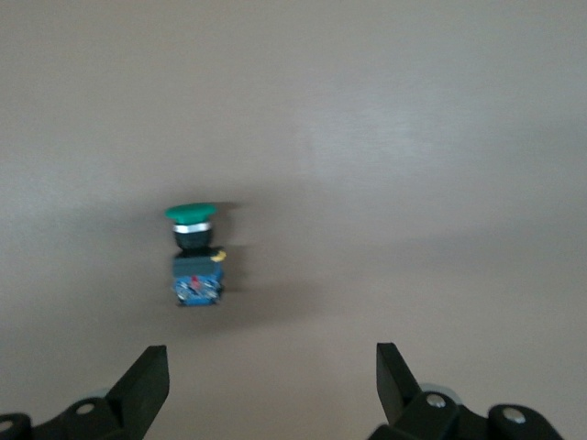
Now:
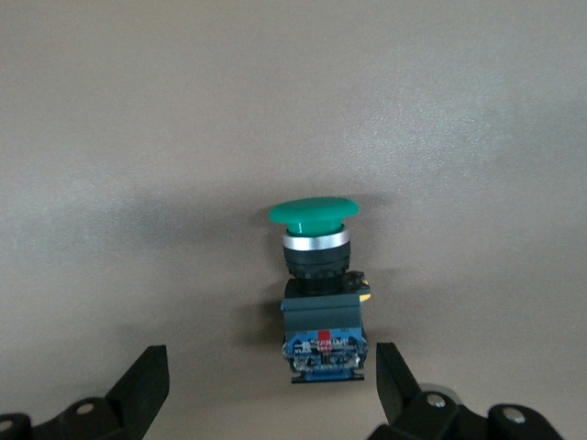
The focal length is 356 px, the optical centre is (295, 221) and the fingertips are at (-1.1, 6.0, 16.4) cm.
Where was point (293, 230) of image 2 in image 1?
[178, 221]
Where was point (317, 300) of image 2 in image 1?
[191, 259]
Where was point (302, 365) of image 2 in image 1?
[182, 295]
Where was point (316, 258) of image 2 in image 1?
[190, 237]
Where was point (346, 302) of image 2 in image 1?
[207, 260]
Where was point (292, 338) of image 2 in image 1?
[176, 281]
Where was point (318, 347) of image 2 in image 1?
[191, 286]
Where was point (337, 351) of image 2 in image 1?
[201, 288]
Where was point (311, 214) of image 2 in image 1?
[188, 212]
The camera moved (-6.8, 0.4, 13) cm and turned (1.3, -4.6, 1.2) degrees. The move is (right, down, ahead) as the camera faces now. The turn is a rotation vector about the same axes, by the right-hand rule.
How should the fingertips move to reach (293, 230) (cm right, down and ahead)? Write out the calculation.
In image 1: (178, 221)
Lens distortion: small
Without the rotation = (178, 221) rotated by (-1.3, 4.6, -1.2) degrees = (209, 231)
Parallax in x = 209 - 293 = -84 px
Pixels from centre = 209 - 295 = -86 px
Depth = (focal length · move right - pixels from centre · move ahead) / parallax = (356 · (-6.8) - (-86) · 13) / (-84) = (-2420.8 - (-1118)) / (-84) = -1302.8 / (-84) = 15.5 cm
Right of the camera = (x - centre x) · depth / focal length = (293 - 295) · 15.5 / 356 = -0.1 cm
Down from the camera = (y - centre y) · depth / focal length = (230 - 221) · 15.5 / 356 = 0.4 cm
Offset = (right, down, depth) - fingertips = (-0.1, 0.4, 15.5) - (-1.1, 6.0, 16.4) = (1.0, -5.6, -0.9) cm
Is that point where the fingertips would close? no
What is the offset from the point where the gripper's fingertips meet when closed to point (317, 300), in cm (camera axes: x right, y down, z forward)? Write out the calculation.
In image 1: (191, 259)
Lens distortion: small
Without the rotation = (191, 259) rotated by (-1.3, 4.6, -1.2) degrees = (222, 268)
Parallax in x = 222 - 317 = -95 px
Pixels from centre = 222 - 295 = -73 px
Depth = (focal length · move right - pixels from centre · move ahead) / parallax = (356 · (-6.8) - (-73) · 13) / (-95) = (-2420.8 - (-949)) / (-95) = -1471.8 / (-95) = 15.5 cm
Right of the camera = (x - centre x) · depth / focal length = (317 - 295) · 15.5 / 356 = 1.0 cm
Down from the camera = (y - centre y) · depth / focal length = (300 - 221) · 15.5 / 356 = 3.4 cm
Offset = (right, down, depth) - fingertips = (1.0, 3.4, 15.5) - (-1.1, 6.0, 16.4) = (2.1, -2.6, -0.9) cm
Is that point where the fingertips would close? no
